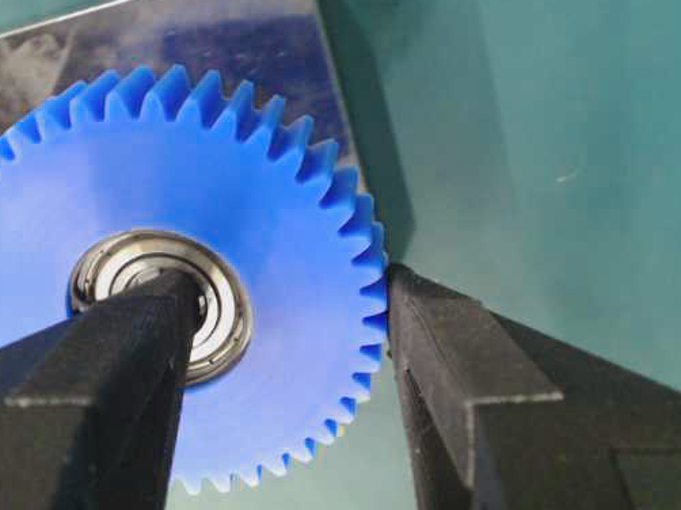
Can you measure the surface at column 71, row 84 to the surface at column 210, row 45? About 3.6 cm.
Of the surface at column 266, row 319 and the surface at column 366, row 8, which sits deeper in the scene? The surface at column 366, row 8.
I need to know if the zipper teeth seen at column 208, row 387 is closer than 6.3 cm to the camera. No zipper teeth in view.
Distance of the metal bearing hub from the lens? About 15.8 cm.
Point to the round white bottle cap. No round white bottle cap in this image.
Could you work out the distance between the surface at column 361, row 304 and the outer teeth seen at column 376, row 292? About 0.4 cm.
